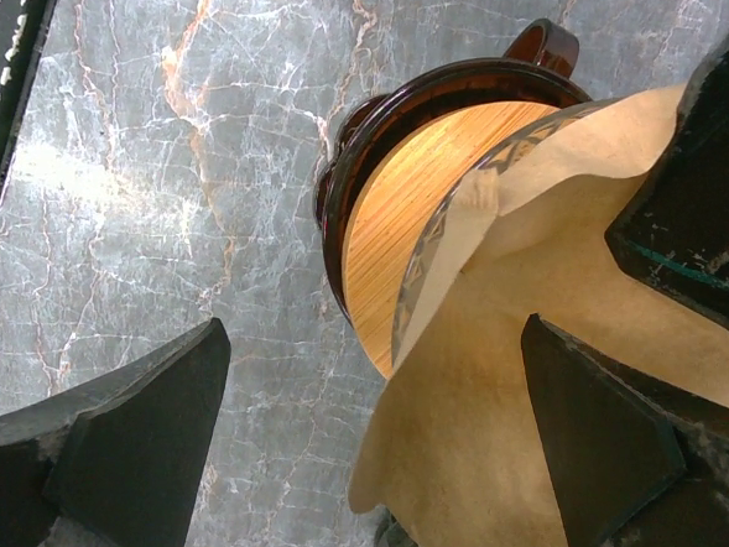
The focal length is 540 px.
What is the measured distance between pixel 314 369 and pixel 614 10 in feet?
0.724

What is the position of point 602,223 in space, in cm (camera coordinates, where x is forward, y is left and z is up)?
(13.3, -6.0, 1.3)

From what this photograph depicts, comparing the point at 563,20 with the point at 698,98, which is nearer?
the point at 698,98

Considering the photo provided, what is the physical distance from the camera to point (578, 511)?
0.106m

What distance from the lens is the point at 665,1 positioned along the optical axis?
9.62 inches

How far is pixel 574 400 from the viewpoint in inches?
4.24

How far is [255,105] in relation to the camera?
22.6cm

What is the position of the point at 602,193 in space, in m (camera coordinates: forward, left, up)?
(0.120, -0.054, 0.018)

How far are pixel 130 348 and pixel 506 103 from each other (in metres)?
0.194

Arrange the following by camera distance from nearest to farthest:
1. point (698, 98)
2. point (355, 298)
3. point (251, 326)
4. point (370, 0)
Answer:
point (698, 98), point (355, 298), point (370, 0), point (251, 326)

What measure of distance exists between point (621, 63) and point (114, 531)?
270mm

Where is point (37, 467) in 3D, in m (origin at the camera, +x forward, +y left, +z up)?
(0.067, 0.041, -0.024)

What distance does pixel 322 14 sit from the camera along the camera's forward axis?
0.724ft

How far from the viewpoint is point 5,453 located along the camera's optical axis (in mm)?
62

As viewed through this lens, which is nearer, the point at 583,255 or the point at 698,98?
the point at 698,98

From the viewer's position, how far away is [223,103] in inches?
8.81

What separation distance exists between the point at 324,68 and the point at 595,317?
15.4cm

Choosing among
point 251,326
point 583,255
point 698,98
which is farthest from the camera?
point 251,326

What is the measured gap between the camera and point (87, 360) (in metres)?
0.244

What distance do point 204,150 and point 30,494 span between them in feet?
0.597

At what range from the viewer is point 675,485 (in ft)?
0.234

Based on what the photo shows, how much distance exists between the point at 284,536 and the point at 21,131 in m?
0.232

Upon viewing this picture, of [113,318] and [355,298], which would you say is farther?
[113,318]
